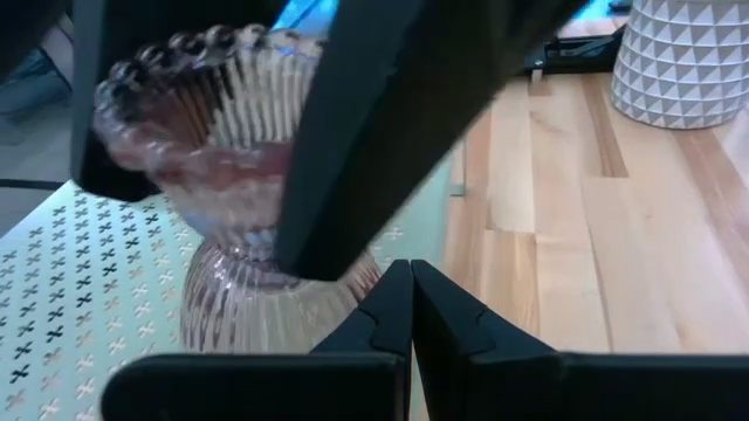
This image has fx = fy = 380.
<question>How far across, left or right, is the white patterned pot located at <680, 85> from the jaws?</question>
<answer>29.1 cm to the right.</answer>
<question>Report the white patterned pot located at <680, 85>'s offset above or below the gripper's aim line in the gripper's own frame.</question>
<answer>4.9 cm up.</answer>
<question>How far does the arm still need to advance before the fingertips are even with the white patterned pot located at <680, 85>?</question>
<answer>29.9 cm.</answer>
